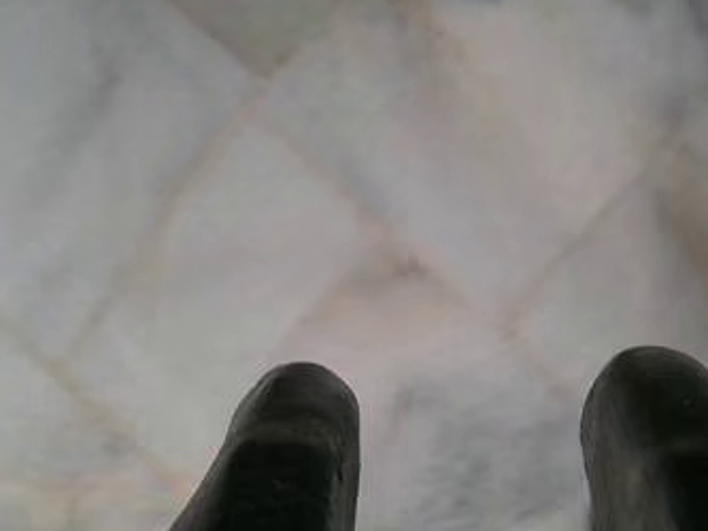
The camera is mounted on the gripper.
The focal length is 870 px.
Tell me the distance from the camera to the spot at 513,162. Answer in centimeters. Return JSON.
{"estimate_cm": 67.1}
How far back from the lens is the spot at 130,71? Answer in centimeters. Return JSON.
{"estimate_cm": 72.6}
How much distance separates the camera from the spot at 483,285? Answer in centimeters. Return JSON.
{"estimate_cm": 65.7}
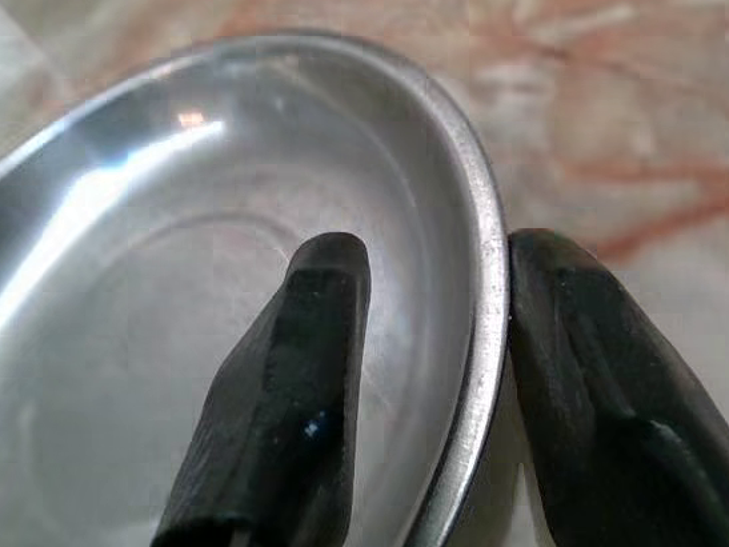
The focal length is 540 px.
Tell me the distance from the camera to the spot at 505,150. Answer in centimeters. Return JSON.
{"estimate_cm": 15.1}
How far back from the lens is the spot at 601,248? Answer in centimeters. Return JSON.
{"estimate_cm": 12.2}
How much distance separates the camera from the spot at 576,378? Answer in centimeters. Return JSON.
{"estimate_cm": 6.4}
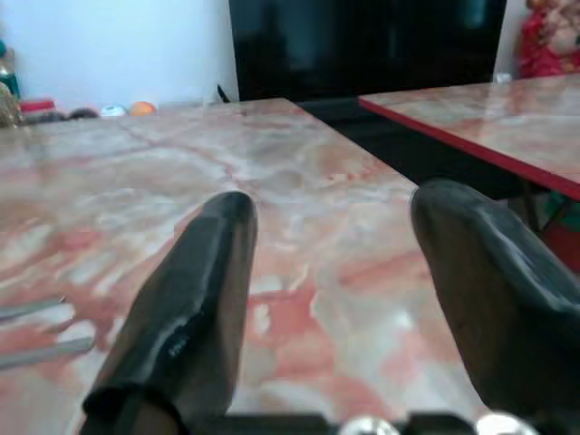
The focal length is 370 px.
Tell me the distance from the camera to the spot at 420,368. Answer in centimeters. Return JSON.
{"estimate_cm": 18.3}
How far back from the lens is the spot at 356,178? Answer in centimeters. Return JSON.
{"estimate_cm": 41.5}
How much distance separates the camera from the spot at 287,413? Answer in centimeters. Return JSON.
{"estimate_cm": 16.5}
